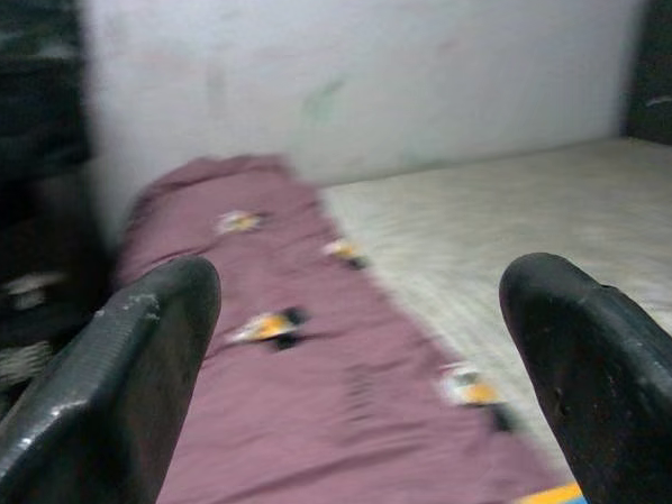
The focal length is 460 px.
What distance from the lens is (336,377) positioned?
2.097ft

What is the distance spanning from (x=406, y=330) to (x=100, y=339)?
681 millimetres

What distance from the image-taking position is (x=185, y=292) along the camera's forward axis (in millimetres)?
82

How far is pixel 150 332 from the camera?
0.220ft

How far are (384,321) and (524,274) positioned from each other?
0.667m

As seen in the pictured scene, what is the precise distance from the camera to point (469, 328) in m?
0.741

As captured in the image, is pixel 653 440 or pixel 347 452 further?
pixel 347 452

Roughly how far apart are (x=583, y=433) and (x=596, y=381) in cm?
1.1

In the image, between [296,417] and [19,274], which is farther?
[19,274]

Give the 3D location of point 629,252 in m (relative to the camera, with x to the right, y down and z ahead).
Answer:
(0.593, 0.000, 0.919)

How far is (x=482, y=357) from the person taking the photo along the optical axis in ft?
2.227

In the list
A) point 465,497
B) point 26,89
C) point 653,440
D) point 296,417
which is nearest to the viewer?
point 653,440

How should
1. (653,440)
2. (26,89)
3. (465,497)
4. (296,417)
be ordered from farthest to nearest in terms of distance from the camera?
(26,89), (296,417), (465,497), (653,440)

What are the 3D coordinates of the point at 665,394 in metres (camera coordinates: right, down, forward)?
(0.041, 0.018, 0.056)

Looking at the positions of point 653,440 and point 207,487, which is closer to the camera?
point 653,440

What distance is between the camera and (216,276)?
104mm

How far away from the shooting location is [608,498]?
68mm

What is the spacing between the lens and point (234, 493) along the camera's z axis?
48.9 cm

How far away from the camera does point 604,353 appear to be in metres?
0.066

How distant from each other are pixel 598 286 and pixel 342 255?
0.879 meters

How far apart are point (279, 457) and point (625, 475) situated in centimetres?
51.6

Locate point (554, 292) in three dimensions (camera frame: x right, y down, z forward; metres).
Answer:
(0.038, 0.007, 0.080)
